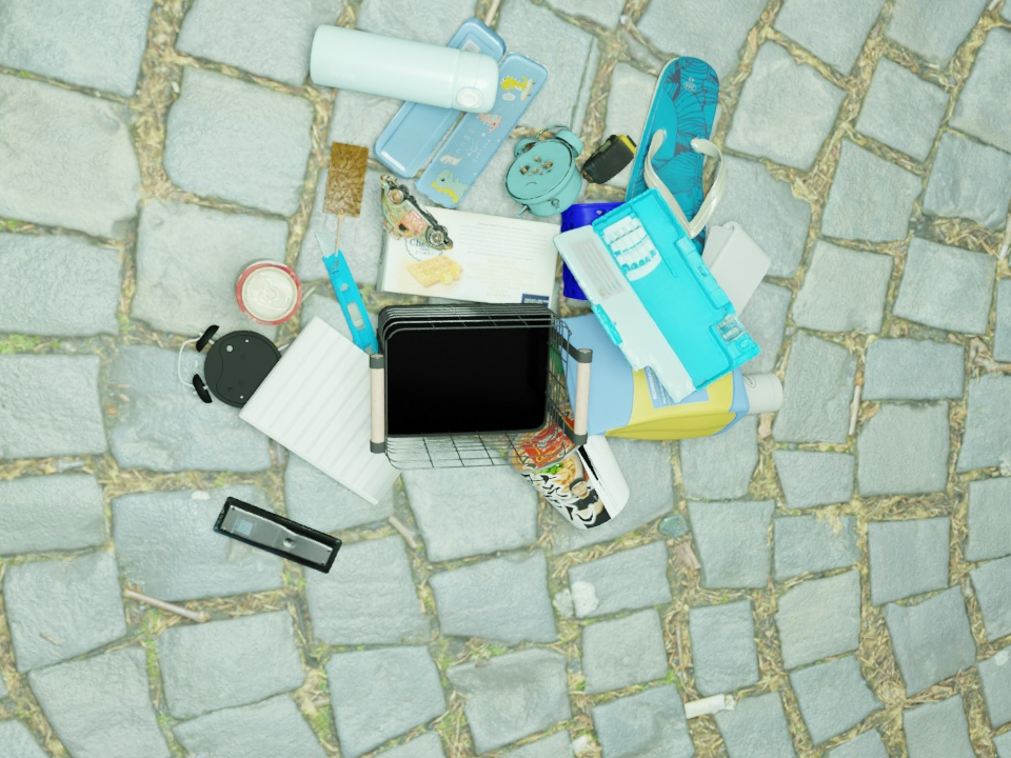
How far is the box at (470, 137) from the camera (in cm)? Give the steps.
Edge pixels: (503, 39), (402, 178)
Real size across the line of sight ~ 20.2 cm
Size in pixels = sqrt((503 - 402)**2 + (178 - 39)**2) = 172 px
Focal length ~ 970 px
Distance from the camera = focal length * real size / size in pixels = 970 * 20.2 / 172 = 113.9 cm
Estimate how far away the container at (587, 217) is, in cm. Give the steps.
Edge pixels: (599, 202), (564, 297)
Real size across the line of sight ~ 12.4 cm
Size in pixels = sqrt((599 - 564)**2 + (297 - 202)**2) = 101 px
Distance from the camera = focal length * real size / size in pixels = 970 * 12.4 / 101 = 119.1 cm
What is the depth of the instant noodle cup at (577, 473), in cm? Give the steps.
Edge pixels: (540, 432), (617, 514)
Real size across the line of sight ~ 13.9 cm
Size in pixels = sqrt((617 - 540)**2 + (514 - 432)**2) = 112 px
Distance from the camera = focal length * real size / size in pixels = 970 * 13.9 / 112 = 120.4 cm
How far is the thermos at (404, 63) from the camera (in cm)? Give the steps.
Edge pixels: (310, 52), (497, 87)
Real size across the line of sight ~ 21.3 cm
Size in pixels = sqrt((497 - 310)**2 + (87 - 52)**2) = 190 px
Distance from the camera = focal length * real size / size in pixels = 970 * 21.3 / 190 = 108.7 cm
